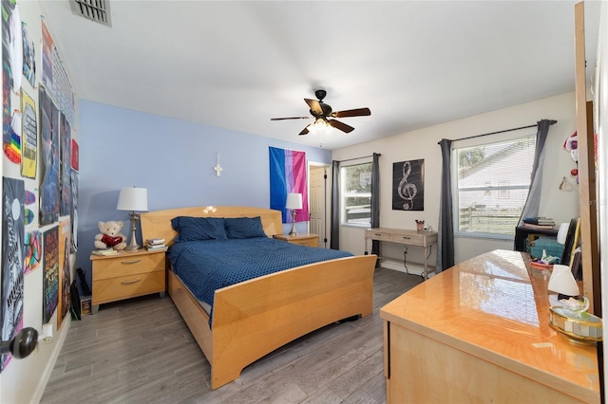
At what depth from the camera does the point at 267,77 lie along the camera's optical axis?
2.40 metres

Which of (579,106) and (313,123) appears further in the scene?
(313,123)

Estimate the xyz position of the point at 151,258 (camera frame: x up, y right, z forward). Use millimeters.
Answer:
(-676, -1824, 2957)

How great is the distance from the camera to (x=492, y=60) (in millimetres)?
2113

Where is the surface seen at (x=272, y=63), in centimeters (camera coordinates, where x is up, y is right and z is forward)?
(121, -28, 215)

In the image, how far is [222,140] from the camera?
4.01 m

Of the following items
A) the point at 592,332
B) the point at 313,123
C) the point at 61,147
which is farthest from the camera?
the point at 313,123

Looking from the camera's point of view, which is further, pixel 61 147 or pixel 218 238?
pixel 218 238

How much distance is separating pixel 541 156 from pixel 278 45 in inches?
122

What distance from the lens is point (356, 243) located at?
502cm

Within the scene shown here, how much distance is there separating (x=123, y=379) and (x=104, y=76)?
2651mm

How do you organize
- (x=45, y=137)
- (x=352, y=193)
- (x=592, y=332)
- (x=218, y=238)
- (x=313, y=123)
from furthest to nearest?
(x=352, y=193) > (x=218, y=238) > (x=313, y=123) > (x=45, y=137) > (x=592, y=332)

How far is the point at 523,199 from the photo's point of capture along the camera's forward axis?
308 centimetres

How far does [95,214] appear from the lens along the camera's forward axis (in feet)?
9.92

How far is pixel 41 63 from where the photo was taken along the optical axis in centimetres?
146

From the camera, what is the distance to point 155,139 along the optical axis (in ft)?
11.2

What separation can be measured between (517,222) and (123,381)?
428 cm

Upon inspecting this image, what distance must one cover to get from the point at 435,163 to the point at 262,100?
2729 mm

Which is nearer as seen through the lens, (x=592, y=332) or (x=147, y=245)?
(x=592, y=332)

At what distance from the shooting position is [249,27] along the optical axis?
1753 millimetres

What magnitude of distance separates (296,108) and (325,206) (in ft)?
9.09

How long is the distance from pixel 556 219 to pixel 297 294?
10.1 ft

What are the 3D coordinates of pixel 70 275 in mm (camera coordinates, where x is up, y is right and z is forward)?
(-735, -2327, 2467)
